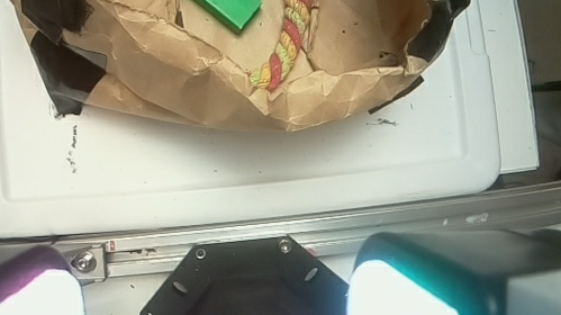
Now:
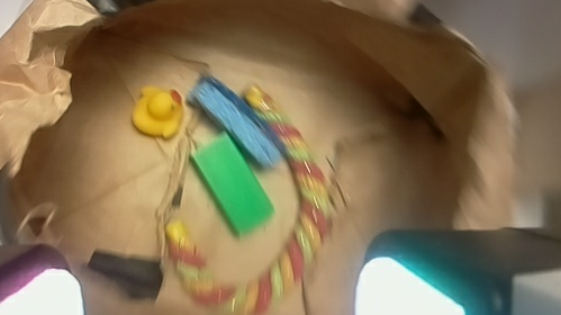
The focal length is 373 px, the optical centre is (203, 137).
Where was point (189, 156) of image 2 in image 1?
out of view
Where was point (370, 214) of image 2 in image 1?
out of view
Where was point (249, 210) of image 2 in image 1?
[240, 8]
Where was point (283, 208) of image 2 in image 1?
out of view
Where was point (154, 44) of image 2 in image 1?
out of view
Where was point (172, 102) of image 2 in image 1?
out of view
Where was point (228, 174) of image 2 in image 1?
out of view
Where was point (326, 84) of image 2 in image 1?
out of view
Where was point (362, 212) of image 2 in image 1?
out of view
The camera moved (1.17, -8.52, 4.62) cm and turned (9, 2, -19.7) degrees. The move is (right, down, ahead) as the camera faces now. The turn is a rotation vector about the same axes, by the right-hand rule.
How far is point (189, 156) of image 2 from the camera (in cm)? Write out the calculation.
Match in image 1: out of view, so can't triangulate
Depth ~ 24.6 cm
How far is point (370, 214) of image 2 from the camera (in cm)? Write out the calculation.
Match in image 1: out of view, so can't triangulate
Depth ~ 24.3 cm
